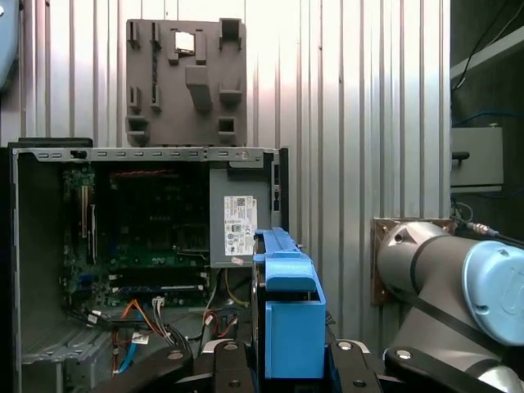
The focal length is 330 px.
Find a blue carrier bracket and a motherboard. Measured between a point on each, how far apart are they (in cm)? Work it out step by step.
Blue carrier bracket: at (295, 322), depth ≈ 11.1 cm
Motherboard: at (137, 221), depth ≈ 55.0 cm
Offset across the image ≈ 22.1 cm
Depth offset = 55.0 - 11.1 = 43.9 cm
Straight-line distance = √(offset across the image² + depth offset²) = √(22.1² + 43.9²) = 49.1 cm
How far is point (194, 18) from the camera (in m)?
0.58
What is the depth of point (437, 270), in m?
0.46
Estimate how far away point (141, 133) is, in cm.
52.9
